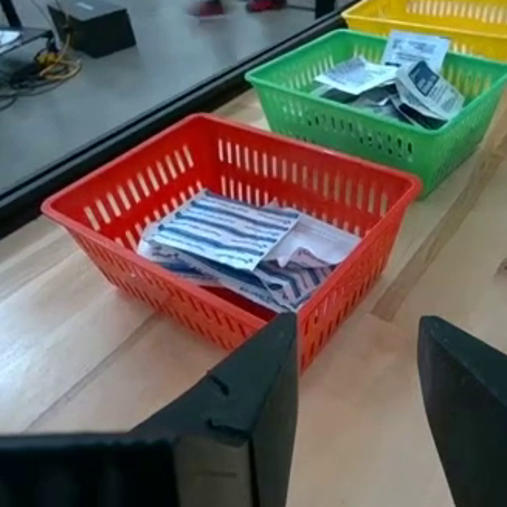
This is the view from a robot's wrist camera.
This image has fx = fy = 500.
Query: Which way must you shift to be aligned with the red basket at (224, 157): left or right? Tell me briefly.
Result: Left, I think.
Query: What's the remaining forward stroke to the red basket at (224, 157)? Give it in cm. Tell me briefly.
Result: 21.1 centimetres more.
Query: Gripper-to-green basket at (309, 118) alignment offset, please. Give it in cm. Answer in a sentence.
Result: Jog 1.6 centimetres to the left and 2.2 centimetres up.
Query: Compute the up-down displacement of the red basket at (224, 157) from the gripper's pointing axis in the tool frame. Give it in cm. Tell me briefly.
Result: 0.3 centimetres up in the wrist view.
